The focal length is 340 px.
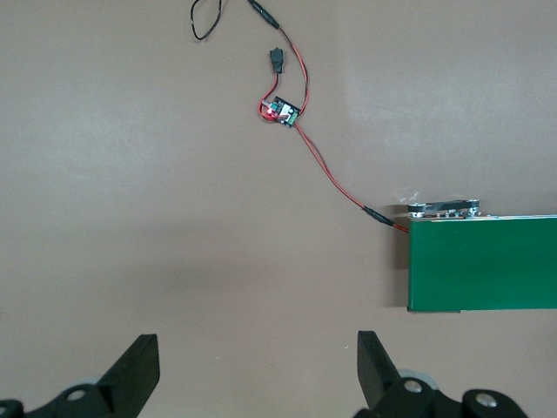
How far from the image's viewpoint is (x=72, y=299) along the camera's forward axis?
0.65 m

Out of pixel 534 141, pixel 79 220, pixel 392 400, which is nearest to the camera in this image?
pixel 392 400

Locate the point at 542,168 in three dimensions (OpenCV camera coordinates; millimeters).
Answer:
(444, -75, 567)

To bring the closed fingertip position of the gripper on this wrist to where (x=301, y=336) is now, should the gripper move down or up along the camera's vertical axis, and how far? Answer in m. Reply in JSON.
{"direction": "down", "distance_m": 0.173}

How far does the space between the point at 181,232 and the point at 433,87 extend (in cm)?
50.6

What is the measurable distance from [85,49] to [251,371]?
66.1 centimetres

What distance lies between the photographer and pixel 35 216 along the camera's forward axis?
2.076 feet

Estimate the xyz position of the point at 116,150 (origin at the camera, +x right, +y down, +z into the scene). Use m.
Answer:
(-0.298, -0.113, 0.606)

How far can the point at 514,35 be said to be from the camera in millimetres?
540

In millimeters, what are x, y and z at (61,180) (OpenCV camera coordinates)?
(-407, -59, 620)

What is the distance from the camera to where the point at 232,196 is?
607 mm

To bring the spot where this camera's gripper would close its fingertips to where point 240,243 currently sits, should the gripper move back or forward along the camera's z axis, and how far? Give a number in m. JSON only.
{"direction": "forward", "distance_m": 0.455}

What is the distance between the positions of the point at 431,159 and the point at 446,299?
23.3cm

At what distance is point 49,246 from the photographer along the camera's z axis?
2.102ft

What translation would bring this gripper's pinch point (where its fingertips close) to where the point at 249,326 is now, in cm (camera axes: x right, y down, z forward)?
(-5.0, 15.4, 47.8)

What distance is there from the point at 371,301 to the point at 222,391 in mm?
344

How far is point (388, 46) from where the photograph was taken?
55.4 cm

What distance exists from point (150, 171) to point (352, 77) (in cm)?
38.9

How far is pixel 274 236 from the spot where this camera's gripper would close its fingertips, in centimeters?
44.9

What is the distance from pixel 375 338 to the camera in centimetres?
15.1

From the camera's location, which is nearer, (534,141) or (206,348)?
(534,141)

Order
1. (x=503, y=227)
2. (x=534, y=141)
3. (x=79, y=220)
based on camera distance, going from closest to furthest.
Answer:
(x=503, y=227) → (x=534, y=141) → (x=79, y=220)

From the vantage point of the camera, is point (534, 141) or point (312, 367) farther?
point (312, 367)

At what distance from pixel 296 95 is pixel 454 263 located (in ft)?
1.24

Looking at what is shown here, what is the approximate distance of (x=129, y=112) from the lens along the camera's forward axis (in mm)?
595

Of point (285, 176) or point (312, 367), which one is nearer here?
point (285, 176)

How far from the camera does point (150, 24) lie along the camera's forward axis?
569mm
